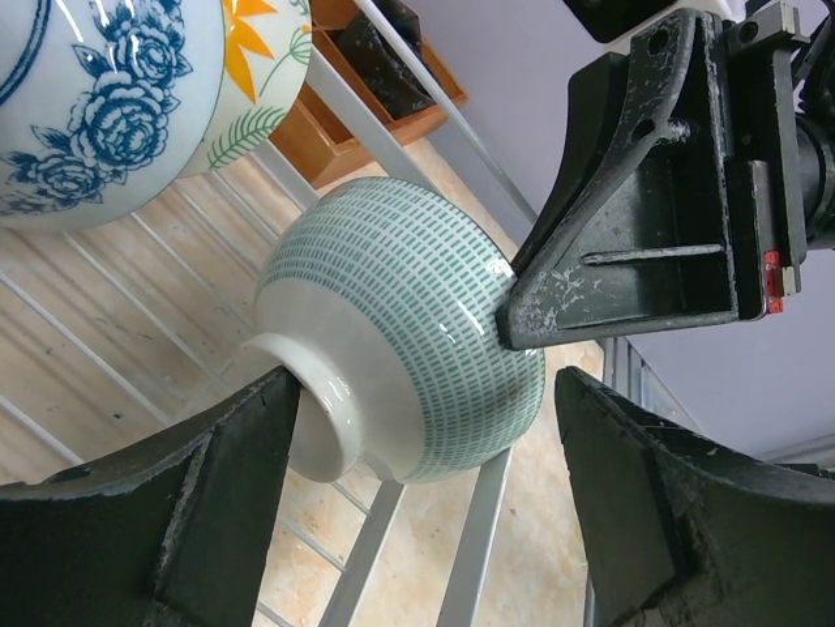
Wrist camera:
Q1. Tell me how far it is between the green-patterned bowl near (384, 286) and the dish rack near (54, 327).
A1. 6.0 in

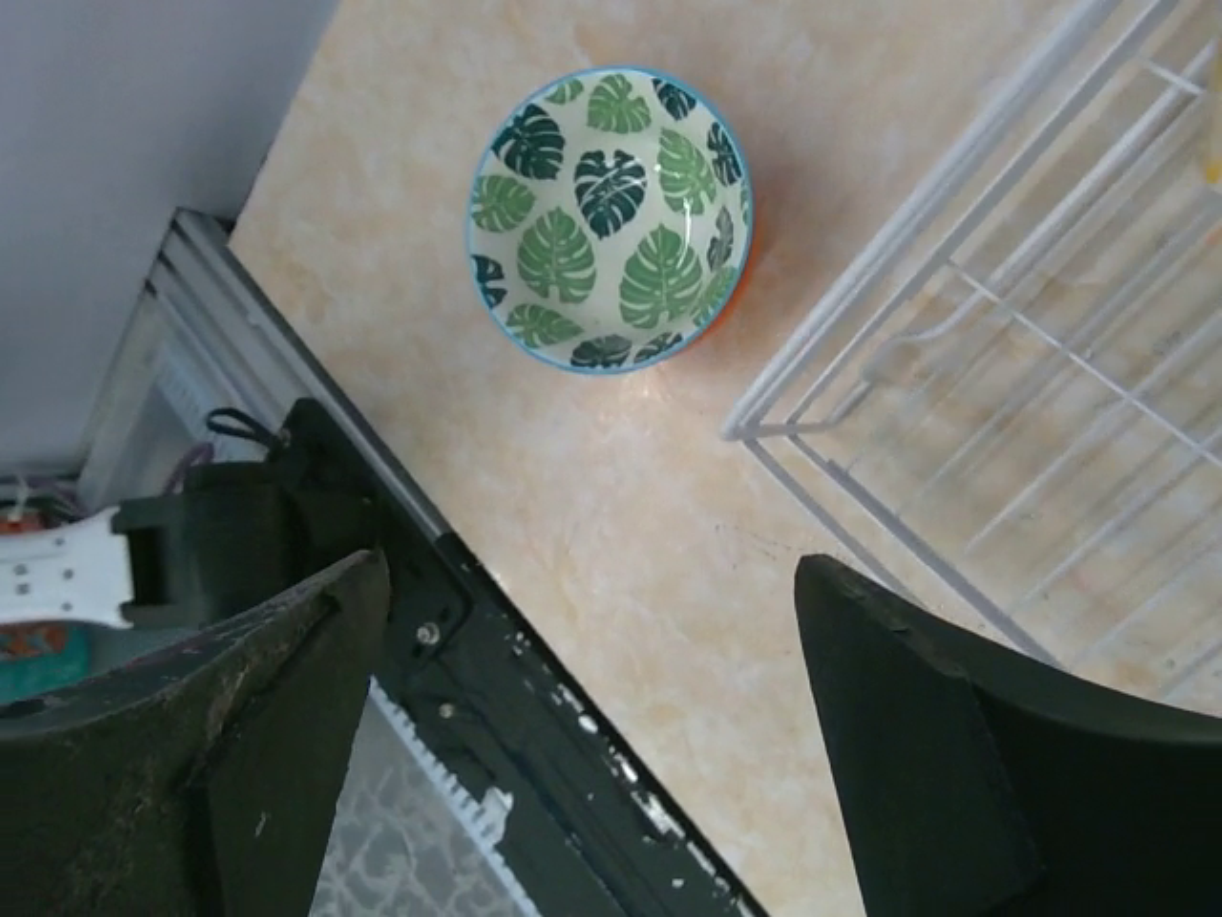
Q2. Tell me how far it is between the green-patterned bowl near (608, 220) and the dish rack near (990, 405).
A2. 7.4 in

